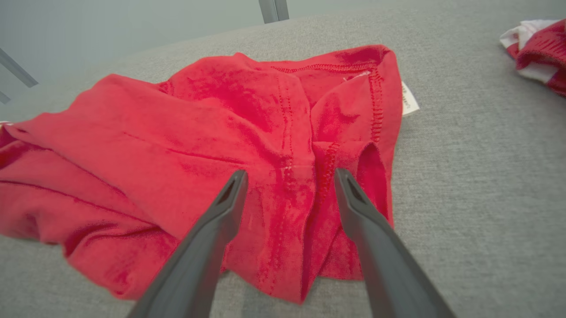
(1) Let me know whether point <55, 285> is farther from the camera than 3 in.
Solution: yes
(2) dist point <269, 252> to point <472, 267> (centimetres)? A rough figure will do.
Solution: 9 cm
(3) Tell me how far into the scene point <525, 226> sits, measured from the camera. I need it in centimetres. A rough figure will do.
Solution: 10 cm
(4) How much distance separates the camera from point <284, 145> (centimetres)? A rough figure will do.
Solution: 13 cm
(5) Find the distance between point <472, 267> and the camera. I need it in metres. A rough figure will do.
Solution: 0.09 m
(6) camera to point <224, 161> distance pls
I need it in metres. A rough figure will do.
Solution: 0.13 m
